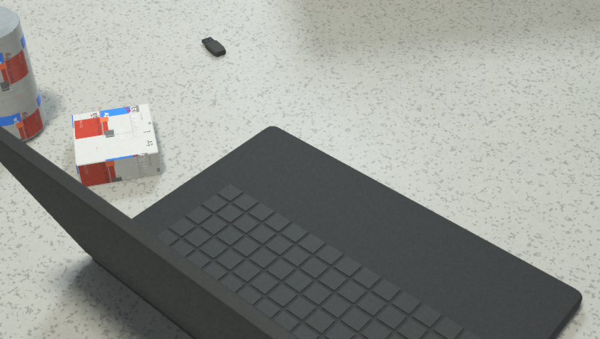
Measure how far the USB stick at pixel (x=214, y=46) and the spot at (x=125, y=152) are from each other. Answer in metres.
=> approximately 0.221 m
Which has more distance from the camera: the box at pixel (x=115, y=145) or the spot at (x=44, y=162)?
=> the box at pixel (x=115, y=145)
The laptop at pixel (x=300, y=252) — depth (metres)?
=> approximately 0.643 m
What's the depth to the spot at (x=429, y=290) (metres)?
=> approximately 0.614 m
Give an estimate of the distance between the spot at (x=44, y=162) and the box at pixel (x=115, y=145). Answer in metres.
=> approximately 0.291 m
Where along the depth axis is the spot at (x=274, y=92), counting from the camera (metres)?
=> approximately 0.836 m
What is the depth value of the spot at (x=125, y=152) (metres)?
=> approximately 0.718 m
